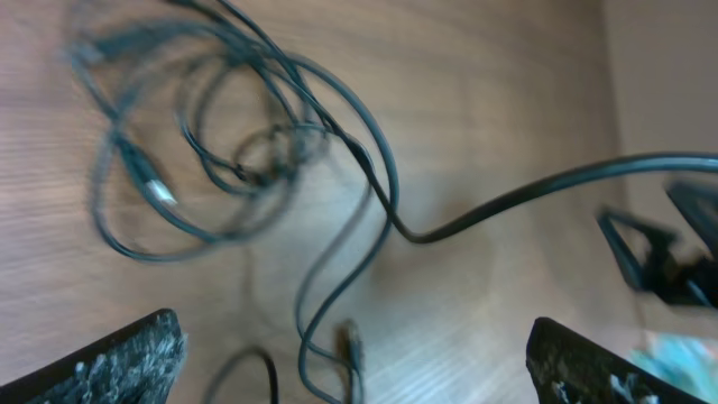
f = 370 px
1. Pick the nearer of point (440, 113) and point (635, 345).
Point (440, 113)
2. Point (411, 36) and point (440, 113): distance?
3.0 inches
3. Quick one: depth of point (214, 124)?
8.4 inches
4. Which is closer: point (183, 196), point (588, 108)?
Point (183, 196)
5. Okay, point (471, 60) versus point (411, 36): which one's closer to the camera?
Point (411, 36)
